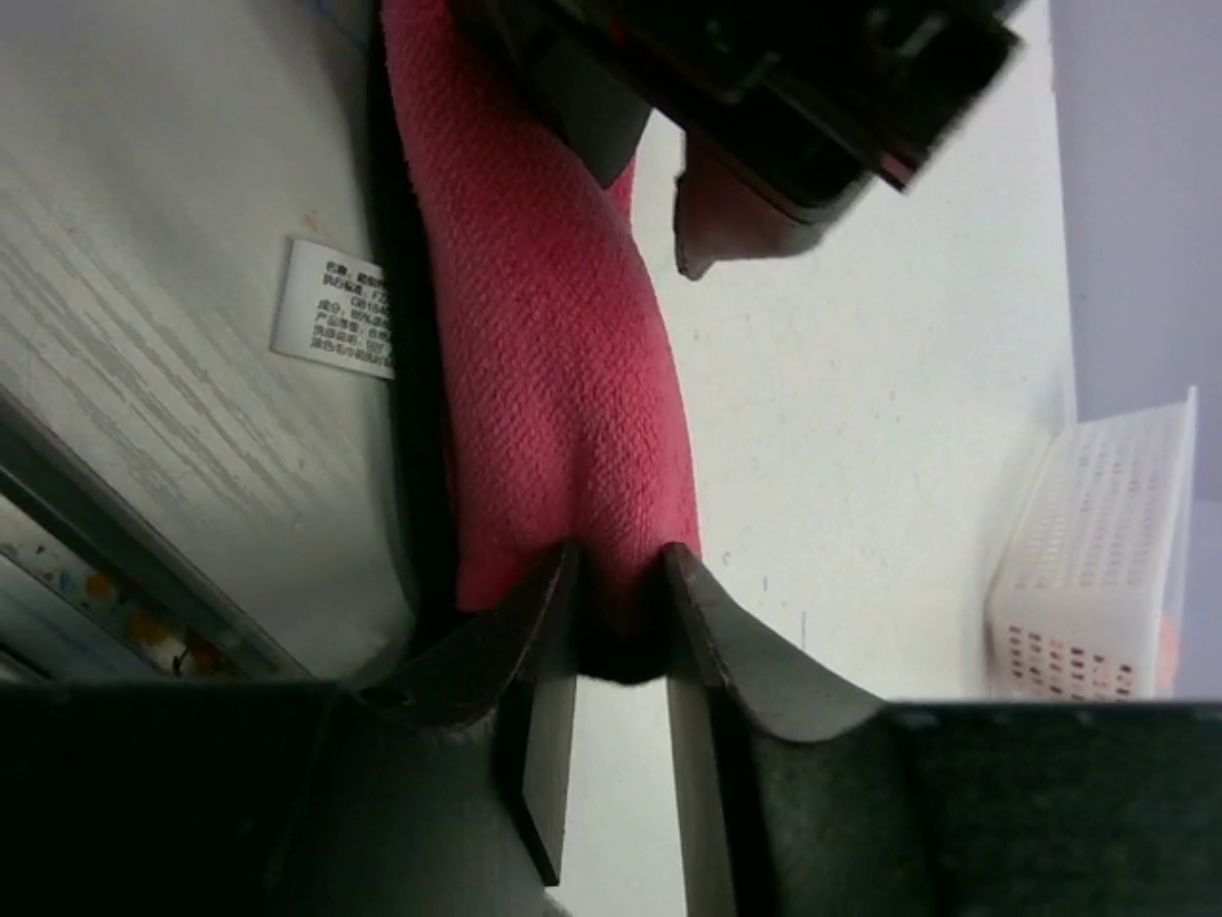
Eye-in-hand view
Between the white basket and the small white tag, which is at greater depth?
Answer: white basket
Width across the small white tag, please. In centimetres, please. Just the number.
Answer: 2.0
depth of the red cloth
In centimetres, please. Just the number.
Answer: 13.9
